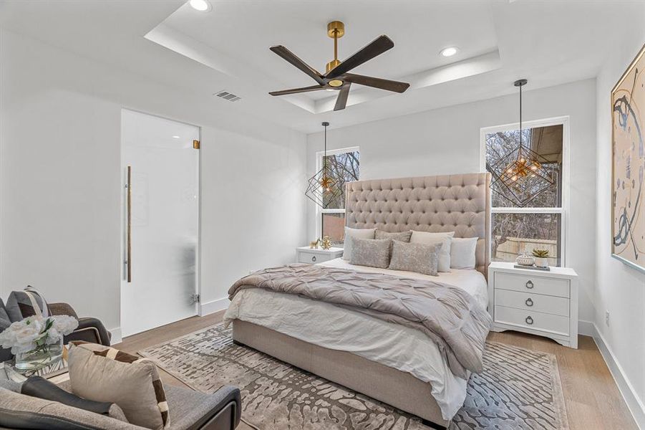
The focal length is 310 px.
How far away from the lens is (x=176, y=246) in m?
3.66

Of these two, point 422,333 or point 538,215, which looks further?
point 538,215

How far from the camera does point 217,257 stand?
13.2 feet

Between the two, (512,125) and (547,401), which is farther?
(512,125)

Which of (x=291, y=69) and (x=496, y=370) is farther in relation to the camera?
(x=291, y=69)

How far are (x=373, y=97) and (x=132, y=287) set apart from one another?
11.3 feet

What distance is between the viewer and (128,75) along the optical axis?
3137 mm

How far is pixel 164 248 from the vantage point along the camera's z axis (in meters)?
3.54

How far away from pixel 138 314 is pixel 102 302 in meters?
0.44

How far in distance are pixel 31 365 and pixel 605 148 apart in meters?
4.34

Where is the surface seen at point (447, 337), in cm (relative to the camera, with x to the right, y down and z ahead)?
(73, 72, 182)

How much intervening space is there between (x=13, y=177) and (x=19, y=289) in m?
0.90

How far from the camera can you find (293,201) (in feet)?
17.3

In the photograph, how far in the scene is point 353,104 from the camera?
3.97 m

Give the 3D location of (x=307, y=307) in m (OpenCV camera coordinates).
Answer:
(-0.12, 0.72, 2.42)

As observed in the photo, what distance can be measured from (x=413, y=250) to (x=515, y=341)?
4.30 ft

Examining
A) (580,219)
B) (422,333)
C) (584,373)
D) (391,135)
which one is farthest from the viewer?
(391,135)

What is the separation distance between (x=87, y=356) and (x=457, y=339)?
1.80 m

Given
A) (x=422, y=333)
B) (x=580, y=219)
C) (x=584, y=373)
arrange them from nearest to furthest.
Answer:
(x=422, y=333) < (x=584, y=373) < (x=580, y=219)

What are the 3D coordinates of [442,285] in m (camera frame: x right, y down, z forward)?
(0.97, 0.57, 2.51)

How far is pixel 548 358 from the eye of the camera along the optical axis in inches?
107

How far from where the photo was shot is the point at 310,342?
7.72ft

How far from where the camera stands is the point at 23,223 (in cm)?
251
